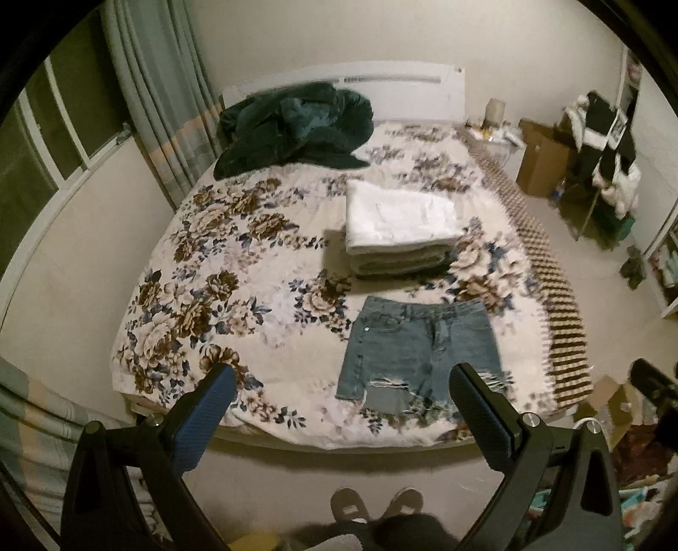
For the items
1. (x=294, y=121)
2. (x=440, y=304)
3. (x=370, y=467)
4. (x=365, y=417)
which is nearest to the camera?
(x=365, y=417)

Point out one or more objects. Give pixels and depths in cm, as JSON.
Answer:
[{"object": "dark green coat", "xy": [293, 127], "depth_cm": 113.9}, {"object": "floral bed", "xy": [220, 271], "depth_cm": 93.9}]

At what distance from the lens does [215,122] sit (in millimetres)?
1572

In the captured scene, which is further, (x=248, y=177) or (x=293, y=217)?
(x=248, y=177)

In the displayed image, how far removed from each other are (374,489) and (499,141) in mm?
2212

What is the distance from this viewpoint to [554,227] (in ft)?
4.80

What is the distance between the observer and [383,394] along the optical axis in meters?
0.65

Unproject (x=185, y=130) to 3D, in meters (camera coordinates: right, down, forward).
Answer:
(-1.037, -1.062, 1.311)

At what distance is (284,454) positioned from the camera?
94.1cm

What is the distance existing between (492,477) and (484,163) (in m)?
1.58

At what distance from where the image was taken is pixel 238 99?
1.51m

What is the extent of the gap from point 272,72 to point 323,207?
1305 mm

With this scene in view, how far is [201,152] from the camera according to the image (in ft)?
4.95

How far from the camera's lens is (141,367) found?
2.465 ft

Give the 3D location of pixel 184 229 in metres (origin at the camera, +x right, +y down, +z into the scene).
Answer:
(-0.772, -0.288, 1.124)

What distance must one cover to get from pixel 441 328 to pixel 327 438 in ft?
1.45

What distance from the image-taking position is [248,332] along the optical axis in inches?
31.06

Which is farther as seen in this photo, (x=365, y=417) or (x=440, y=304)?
(x=440, y=304)
